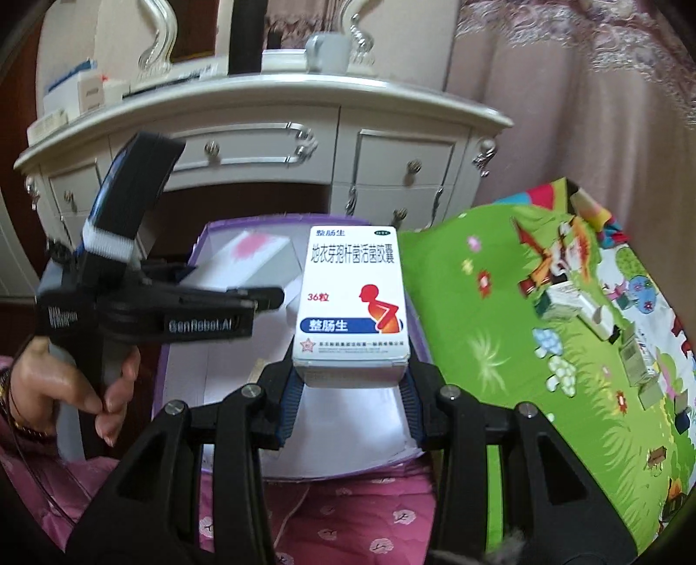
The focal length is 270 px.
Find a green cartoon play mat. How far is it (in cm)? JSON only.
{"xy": [500, 304], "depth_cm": 28.2}
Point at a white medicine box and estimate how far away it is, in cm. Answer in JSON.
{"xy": [353, 300], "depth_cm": 10.2}
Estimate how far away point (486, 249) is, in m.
0.300
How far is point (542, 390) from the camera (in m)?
0.204
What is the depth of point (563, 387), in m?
0.204
